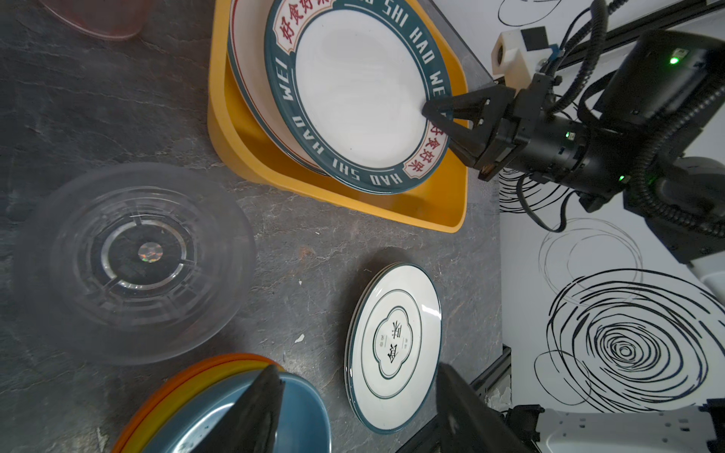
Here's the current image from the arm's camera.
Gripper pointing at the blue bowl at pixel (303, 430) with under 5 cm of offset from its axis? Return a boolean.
false
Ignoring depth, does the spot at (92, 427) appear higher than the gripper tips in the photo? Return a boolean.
false
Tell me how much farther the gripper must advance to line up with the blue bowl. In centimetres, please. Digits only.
3.9
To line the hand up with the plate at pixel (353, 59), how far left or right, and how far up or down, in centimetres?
left 0.2, then up 11.7
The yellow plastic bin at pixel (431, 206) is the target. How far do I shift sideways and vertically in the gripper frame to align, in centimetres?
right 12.3, then down 6.5
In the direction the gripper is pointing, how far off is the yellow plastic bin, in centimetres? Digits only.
32.3
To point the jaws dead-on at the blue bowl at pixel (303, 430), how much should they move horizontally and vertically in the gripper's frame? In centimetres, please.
left 3.8, then down 10.9
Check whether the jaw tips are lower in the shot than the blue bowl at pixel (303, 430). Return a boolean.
false
